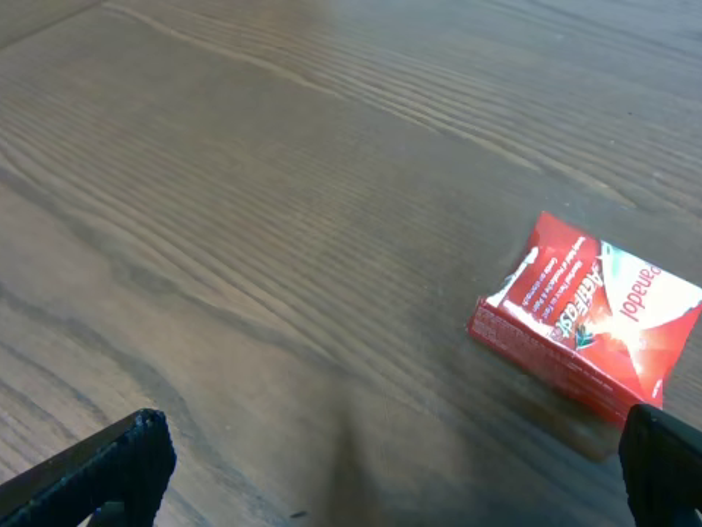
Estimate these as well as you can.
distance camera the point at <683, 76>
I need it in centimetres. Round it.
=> Somewhere near 36 cm.
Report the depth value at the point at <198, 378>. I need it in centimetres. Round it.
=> Somewhere near 23 cm.
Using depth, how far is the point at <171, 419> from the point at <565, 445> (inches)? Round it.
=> Estimated: 7 in.
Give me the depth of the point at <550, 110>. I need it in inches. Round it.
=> It's roughly 13 in from the lens.
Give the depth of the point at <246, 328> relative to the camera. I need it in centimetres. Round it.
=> Depth: 24 cm.
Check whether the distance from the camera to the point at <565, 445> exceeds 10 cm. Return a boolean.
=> True
